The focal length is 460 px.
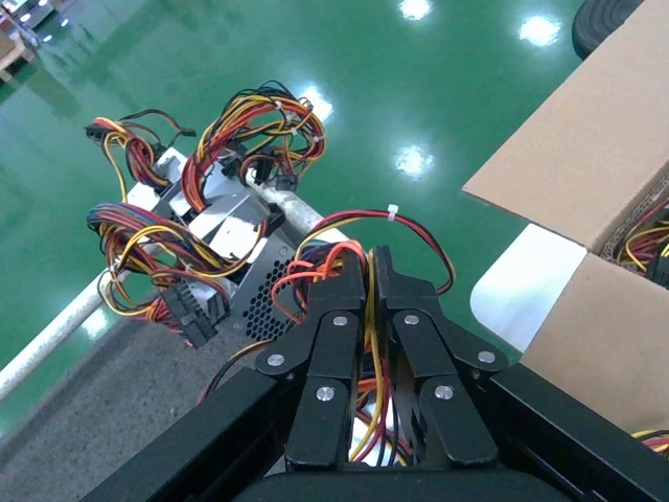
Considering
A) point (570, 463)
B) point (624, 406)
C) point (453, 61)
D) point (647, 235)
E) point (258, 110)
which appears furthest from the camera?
point (453, 61)

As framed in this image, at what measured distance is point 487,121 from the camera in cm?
171.4

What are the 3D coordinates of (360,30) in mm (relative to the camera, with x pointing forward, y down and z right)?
(2343, -1132, 132)

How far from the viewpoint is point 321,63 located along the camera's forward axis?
2.36 meters

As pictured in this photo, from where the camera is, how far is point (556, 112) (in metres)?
0.43

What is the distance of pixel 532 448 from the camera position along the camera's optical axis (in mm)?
92

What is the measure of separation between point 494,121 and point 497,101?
0.10 meters

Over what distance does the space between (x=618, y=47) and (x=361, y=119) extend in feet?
5.41

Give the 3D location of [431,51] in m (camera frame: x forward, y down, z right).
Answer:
(2.037, -0.892, 0.433)

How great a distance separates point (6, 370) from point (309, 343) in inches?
24.66

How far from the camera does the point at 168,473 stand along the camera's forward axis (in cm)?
7.6

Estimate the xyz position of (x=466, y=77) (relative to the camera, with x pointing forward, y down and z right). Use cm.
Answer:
(186.9, -71.2, 54.4)

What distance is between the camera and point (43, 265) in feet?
8.91

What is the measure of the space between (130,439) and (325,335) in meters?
0.52

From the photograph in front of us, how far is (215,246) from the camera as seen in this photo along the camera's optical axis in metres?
0.40

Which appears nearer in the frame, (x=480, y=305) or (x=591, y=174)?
(x=591, y=174)

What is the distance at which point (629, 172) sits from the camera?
1.147 feet

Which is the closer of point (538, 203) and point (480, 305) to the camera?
point (538, 203)

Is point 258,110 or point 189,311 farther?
point 258,110

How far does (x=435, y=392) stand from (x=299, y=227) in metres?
0.38

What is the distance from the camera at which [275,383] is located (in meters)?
0.10

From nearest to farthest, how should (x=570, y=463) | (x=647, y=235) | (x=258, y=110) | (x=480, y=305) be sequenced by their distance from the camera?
1. (x=570, y=463)
2. (x=647, y=235)
3. (x=258, y=110)
4. (x=480, y=305)

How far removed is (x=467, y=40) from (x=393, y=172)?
71.6cm
